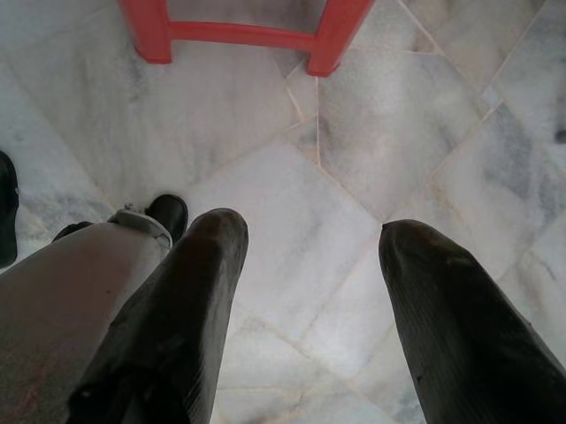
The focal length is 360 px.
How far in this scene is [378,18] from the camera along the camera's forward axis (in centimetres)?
64.2

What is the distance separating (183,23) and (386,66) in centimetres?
36.8

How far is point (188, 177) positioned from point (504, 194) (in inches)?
24.44

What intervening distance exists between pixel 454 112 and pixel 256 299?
519mm

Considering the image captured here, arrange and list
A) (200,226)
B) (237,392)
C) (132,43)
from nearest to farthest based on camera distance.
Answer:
1. (200,226)
2. (132,43)
3. (237,392)

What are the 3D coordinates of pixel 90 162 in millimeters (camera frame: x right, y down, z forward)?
(-324, -76, 601)

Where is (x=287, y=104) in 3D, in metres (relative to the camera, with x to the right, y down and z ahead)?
(0.009, -0.184, 0.636)

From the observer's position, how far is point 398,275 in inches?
3.35

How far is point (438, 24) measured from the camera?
25.95 inches

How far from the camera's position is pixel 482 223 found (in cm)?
72.0

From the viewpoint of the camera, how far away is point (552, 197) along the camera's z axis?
0.737 meters

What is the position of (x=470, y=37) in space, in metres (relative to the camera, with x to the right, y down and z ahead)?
(0.353, -0.322, 0.671)

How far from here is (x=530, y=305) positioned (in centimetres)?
76.1

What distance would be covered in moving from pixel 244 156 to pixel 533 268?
647 millimetres

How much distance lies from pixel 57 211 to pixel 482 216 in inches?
31.25

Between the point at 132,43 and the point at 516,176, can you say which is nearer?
the point at 132,43

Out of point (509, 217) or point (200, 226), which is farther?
point (509, 217)

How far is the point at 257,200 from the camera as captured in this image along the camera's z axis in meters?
0.648

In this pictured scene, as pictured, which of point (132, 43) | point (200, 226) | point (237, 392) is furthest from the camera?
point (237, 392)

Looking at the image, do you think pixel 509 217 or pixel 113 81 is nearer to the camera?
pixel 113 81

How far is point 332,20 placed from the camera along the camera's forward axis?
1.515 feet

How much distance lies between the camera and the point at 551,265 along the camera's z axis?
29.78 inches

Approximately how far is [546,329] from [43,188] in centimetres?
103.1
